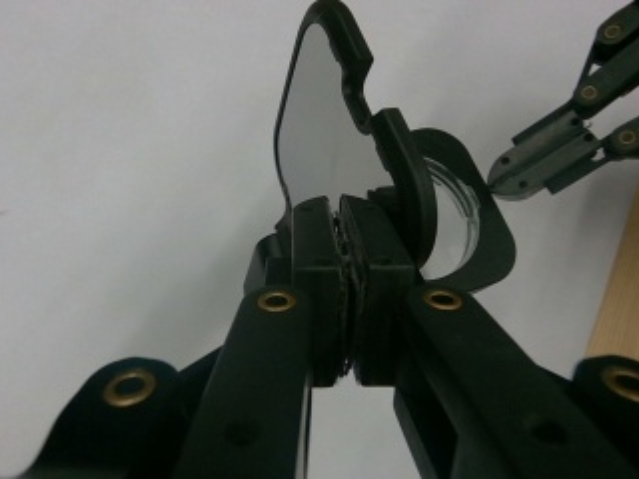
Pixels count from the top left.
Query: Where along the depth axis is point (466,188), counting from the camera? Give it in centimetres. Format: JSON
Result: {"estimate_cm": 18.3}
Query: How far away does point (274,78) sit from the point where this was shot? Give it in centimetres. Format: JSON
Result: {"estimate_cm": 29.7}
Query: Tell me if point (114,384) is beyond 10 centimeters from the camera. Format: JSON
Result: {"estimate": false}
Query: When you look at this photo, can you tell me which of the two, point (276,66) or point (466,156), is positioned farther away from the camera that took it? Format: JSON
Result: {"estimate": "point (276,66)"}
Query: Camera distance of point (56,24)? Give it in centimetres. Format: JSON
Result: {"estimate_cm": 28.8}
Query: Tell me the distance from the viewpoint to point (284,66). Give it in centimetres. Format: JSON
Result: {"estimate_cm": 30.3}
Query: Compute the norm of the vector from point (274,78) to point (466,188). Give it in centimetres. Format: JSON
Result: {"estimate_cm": 17.2}
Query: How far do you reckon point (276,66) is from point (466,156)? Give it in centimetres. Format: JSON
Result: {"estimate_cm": 17.0}
